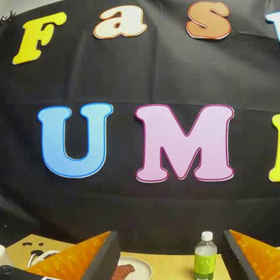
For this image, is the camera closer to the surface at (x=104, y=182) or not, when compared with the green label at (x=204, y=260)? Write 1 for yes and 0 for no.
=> 0
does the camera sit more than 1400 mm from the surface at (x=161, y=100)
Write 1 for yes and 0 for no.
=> 0
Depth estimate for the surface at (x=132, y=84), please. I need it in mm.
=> 792 mm
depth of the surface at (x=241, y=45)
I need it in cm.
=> 72.8 cm
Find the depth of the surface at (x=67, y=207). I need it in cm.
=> 81.8 cm
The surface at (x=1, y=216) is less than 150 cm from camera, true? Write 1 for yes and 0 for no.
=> 1
